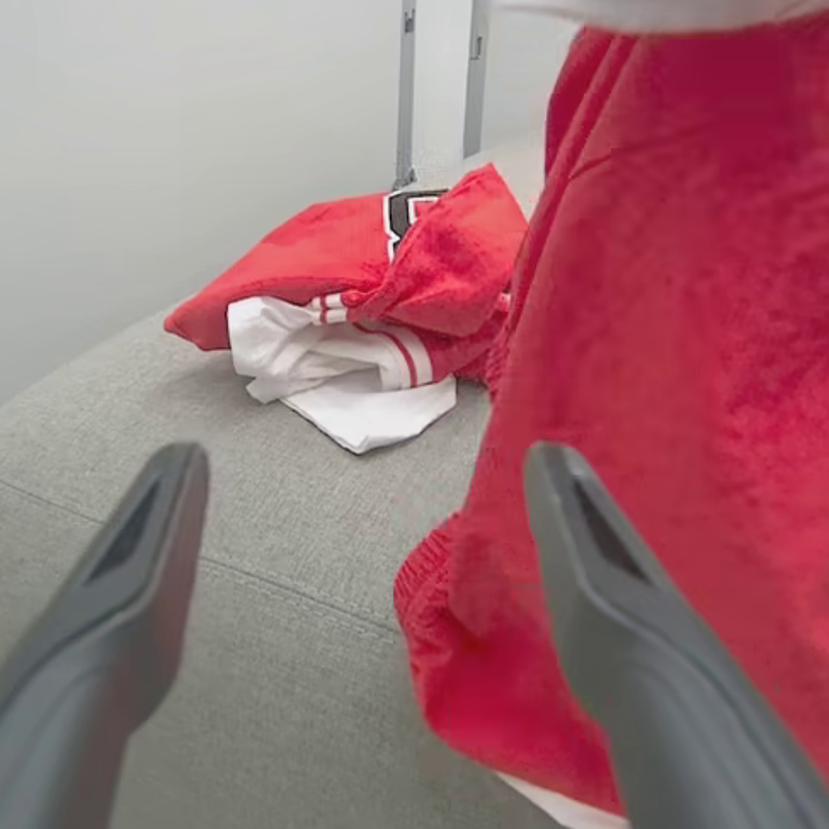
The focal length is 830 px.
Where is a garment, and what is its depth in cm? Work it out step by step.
Location: (360, 303)
Edge pixels: (262, 401), (512, 198)
Apparent size = √((512 - 262)² + (401 - 198)²) = 322 px
Real size ≈ 16.9 cm
Depth = focal length × real size / apparent size = 830 × 16.9 / 322 = 43.6 cm
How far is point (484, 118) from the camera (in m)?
1.365
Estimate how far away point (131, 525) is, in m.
0.089
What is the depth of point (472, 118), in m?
1.372
